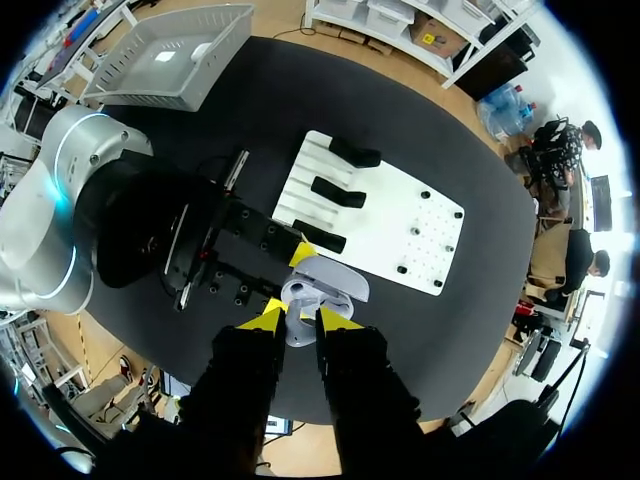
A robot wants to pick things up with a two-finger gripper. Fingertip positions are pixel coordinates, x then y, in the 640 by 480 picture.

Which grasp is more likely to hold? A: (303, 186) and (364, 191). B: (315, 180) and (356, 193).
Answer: A

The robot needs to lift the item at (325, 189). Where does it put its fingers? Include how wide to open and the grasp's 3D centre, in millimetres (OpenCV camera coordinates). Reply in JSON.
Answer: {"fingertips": [[329, 210], [340, 180]], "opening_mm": 42, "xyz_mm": [35, -50, 271]}

